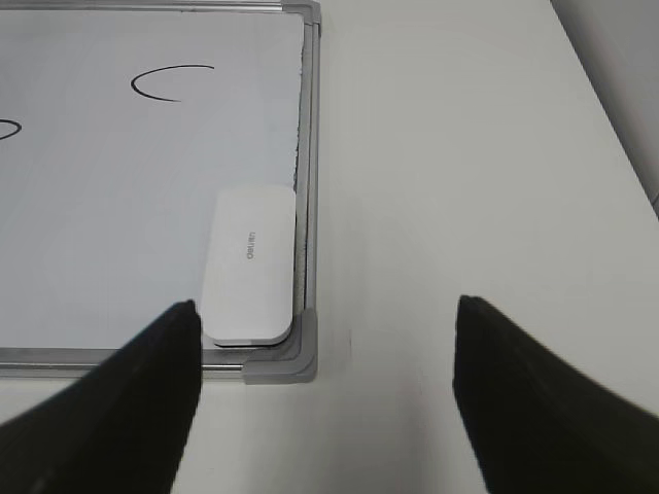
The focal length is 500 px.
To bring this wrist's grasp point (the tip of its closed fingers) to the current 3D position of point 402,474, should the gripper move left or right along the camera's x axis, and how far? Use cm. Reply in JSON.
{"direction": "right", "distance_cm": 4.3}

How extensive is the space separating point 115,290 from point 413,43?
405 millimetres

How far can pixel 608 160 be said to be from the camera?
0.466m

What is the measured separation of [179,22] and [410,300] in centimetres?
41.9

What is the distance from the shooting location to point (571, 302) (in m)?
0.378

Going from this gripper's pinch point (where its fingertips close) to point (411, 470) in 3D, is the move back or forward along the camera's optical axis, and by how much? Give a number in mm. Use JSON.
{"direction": "forward", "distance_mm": 186}

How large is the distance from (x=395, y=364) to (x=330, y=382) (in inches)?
1.84

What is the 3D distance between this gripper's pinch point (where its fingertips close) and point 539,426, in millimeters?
53

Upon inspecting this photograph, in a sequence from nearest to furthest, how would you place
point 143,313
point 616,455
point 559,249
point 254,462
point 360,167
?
point 616,455 → point 254,462 → point 143,313 → point 559,249 → point 360,167

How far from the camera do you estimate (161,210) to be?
417mm

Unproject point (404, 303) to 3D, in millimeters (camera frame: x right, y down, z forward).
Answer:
(54, 56, 375)

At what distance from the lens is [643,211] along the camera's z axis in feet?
1.417

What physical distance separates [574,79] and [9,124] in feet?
1.837

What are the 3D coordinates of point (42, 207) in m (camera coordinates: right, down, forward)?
(-0.236, -0.017, 0.416)

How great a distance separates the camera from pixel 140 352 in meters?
0.092

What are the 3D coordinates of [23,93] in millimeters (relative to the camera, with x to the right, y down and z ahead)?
(-303, -132, 499)

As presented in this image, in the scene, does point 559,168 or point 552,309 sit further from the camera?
point 559,168

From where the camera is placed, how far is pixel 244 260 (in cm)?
37.0

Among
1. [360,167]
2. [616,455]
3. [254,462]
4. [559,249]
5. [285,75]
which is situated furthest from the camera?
[285,75]

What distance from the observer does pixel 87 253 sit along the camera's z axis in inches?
15.38

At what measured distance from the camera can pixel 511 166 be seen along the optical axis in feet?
1.507

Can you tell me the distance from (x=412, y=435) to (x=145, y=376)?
0.882 feet

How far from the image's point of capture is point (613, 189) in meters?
0.445

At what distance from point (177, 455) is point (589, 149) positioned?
1.555 feet

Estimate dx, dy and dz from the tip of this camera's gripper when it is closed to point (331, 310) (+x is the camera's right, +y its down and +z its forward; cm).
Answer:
(0.1, 3.5, 24.9)

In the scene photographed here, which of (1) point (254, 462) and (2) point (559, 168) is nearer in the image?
(1) point (254, 462)
